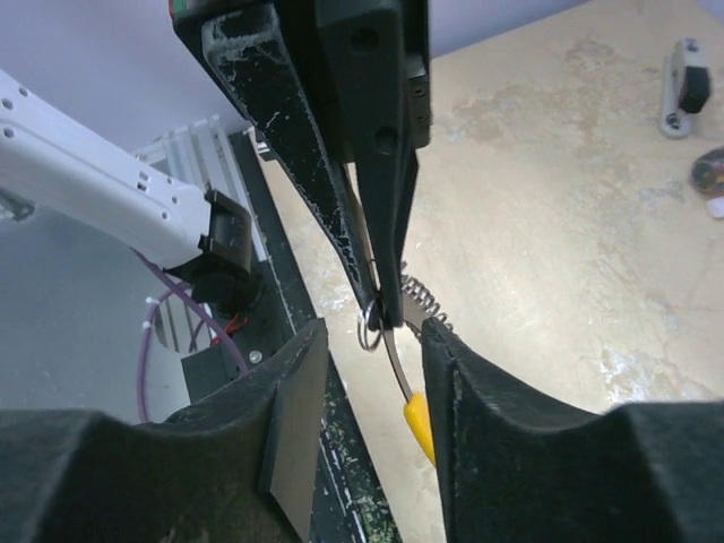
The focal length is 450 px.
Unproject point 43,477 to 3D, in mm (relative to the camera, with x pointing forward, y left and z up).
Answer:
(32, 24, -15)

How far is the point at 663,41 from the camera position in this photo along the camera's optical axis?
644mm

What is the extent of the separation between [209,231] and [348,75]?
30.6 cm

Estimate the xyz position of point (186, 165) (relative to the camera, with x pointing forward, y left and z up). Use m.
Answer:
(0.626, 0.260, 0.158)

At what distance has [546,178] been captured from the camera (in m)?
0.56

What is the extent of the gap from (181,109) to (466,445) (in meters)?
0.67

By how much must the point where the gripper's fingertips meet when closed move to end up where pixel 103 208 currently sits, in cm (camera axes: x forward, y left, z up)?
(17.8, 19.7, 6.7)

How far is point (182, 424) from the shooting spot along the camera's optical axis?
6.0 centimetres

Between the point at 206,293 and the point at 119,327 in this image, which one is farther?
the point at 119,327

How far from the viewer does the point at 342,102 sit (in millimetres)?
131

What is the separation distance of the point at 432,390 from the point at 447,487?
2.7 centimetres

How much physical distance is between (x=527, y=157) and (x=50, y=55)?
587 millimetres

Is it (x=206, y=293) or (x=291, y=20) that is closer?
(x=291, y=20)

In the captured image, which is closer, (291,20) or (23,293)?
(291,20)

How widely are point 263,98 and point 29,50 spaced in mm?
544

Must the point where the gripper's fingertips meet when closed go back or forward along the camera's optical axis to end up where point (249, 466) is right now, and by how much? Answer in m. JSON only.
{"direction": "back", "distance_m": 0.080}

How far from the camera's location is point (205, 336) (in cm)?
51.0

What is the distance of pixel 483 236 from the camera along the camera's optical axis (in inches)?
20.99

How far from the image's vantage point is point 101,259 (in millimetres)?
569

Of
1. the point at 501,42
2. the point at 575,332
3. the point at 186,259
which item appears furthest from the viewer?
the point at 501,42

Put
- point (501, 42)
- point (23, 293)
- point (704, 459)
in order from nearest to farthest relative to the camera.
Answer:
point (704, 459)
point (23, 293)
point (501, 42)

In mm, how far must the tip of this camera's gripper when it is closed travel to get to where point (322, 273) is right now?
391

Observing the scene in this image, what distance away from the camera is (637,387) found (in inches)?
17.32

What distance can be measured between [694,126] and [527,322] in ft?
1.19

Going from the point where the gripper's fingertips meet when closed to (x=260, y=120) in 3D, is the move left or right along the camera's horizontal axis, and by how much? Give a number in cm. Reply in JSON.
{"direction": "left", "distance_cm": 3.2}

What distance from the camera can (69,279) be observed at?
22.07 inches

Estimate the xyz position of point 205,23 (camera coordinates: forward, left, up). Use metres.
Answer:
(0.119, 0.045, 0.069)
